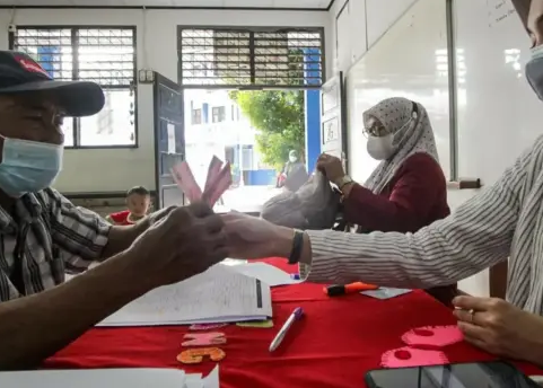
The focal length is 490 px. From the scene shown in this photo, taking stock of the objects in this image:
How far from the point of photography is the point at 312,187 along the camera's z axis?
2.10m

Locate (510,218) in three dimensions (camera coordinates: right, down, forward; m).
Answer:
(0.55, 0.06, 1.11)

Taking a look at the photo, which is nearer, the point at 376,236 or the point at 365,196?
the point at 376,236

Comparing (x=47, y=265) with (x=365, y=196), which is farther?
(x=365, y=196)

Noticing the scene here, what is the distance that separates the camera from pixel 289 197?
196 cm

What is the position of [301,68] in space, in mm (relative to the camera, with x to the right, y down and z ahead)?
(392, -1605, 6128)

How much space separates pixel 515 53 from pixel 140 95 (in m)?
4.80

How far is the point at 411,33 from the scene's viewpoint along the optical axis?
2.99 m

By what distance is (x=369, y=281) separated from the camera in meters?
1.12

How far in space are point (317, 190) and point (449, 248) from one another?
982 millimetres

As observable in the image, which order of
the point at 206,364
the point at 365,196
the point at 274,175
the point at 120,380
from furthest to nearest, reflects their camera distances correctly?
1. the point at 274,175
2. the point at 365,196
3. the point at 206,364
4. the point at 120,380

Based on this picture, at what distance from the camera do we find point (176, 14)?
19.2 feet

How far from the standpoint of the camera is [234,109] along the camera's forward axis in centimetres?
950

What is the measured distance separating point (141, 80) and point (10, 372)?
18.4 feet

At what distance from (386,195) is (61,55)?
4.99 metres

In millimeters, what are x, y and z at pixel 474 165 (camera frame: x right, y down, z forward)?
(998, -142, 2357)

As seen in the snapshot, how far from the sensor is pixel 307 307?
1.09 meters

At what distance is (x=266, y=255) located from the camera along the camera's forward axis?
3.84ft

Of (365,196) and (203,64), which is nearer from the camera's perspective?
(365,196)

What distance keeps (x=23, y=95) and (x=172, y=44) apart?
4926 mm

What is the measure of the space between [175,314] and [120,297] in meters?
0.26

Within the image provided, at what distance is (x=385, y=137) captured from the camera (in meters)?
2.34

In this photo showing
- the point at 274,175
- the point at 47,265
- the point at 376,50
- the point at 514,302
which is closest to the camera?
the point at 514,302
